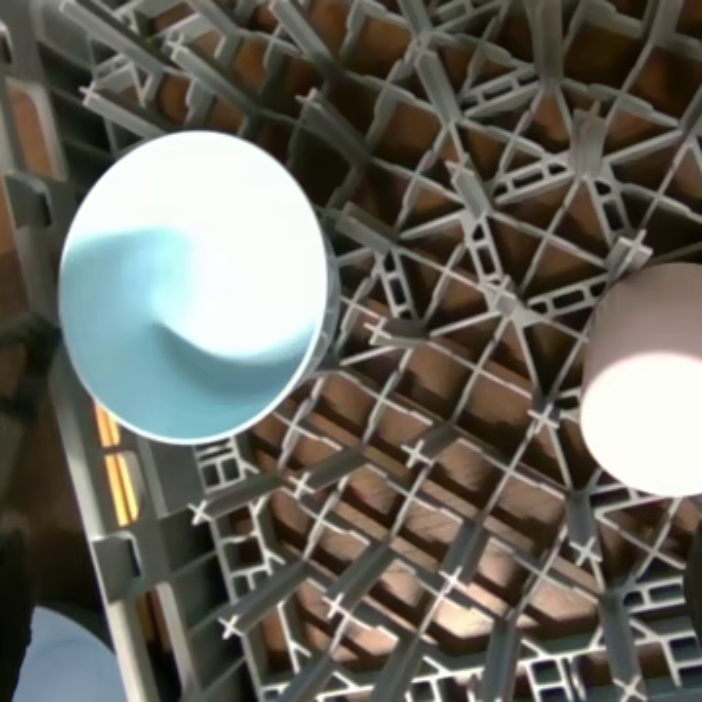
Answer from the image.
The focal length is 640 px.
which way to nudge the arm for the pink cup, left or right
Going by the photo, right.
What's the forward offset of the pink cup from the fingertips along the tool axis?
Approx. 4.7 inches.
